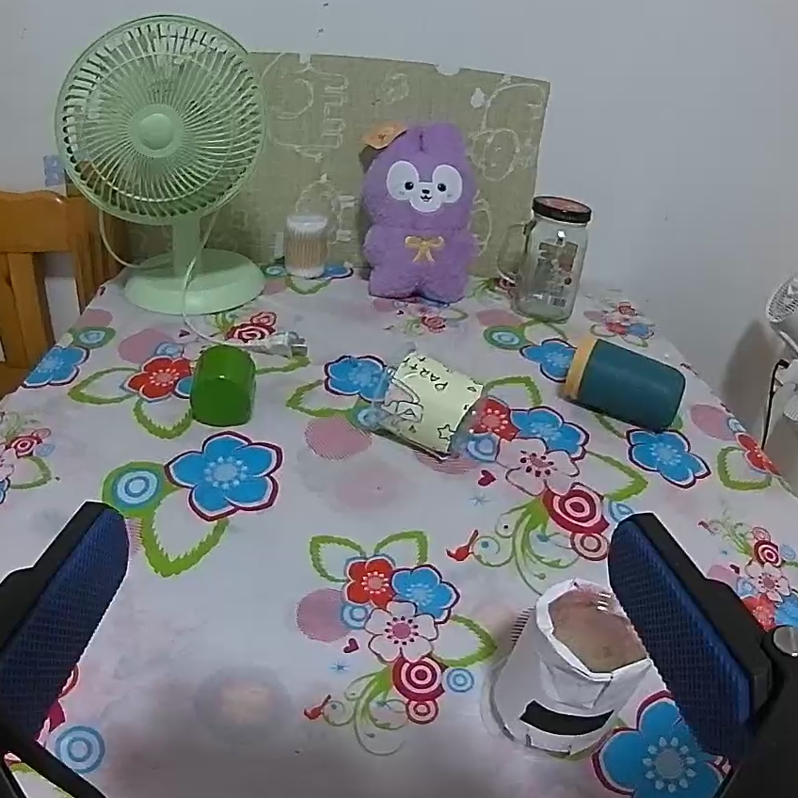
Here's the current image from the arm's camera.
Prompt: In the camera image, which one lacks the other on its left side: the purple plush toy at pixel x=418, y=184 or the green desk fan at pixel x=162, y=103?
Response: the green desk fan

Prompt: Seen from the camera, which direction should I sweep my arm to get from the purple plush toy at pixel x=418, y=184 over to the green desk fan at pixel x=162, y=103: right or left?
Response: left

